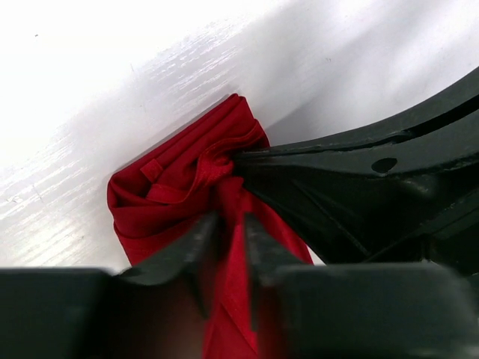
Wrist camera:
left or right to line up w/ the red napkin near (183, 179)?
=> left
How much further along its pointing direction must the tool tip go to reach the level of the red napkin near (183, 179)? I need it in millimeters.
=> 10
